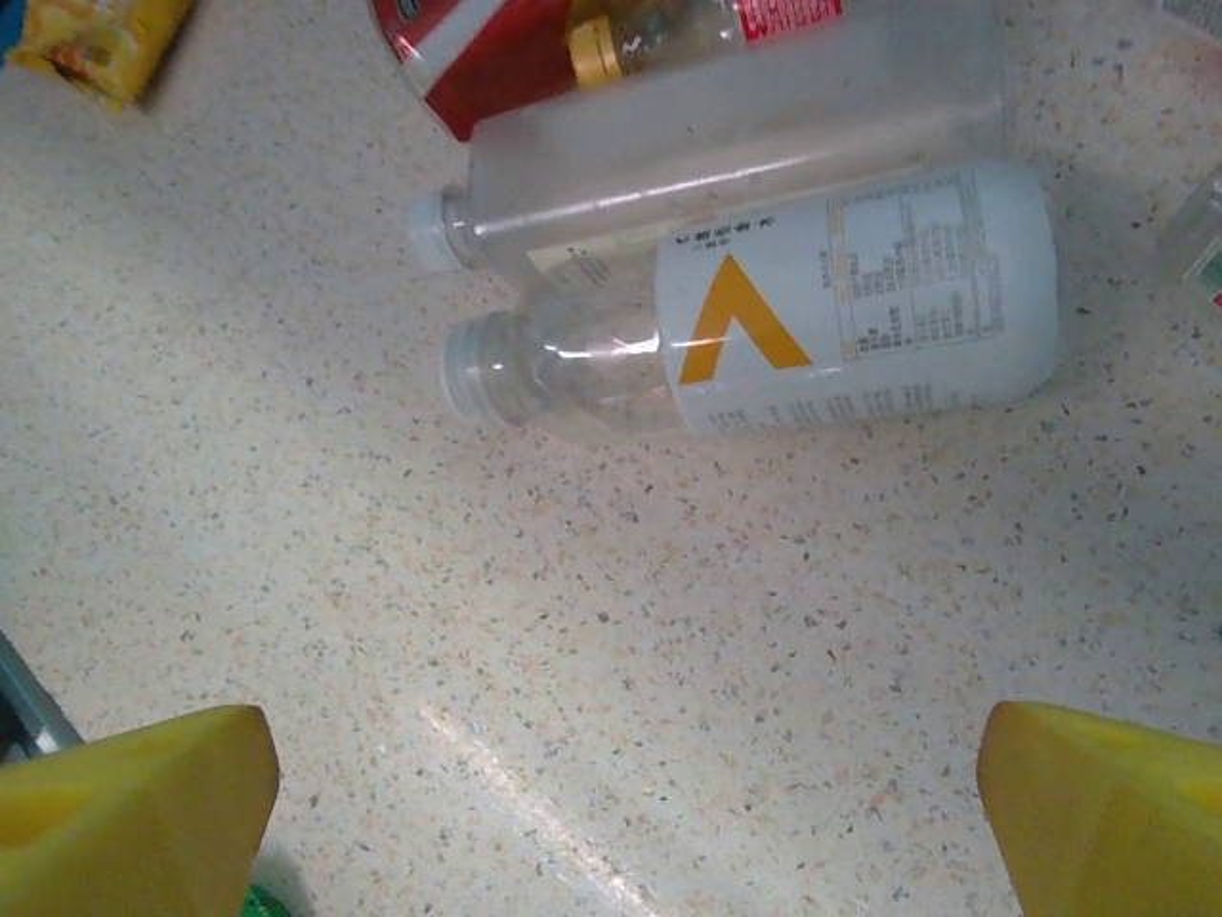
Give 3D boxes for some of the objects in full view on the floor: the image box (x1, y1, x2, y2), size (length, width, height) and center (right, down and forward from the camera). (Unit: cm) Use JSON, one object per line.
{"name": "translucent plastic bottle", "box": [441, 162, 1060, 437], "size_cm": [17.7, 5.5, 7.0], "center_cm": [3.3, -3.3, 23.4]}

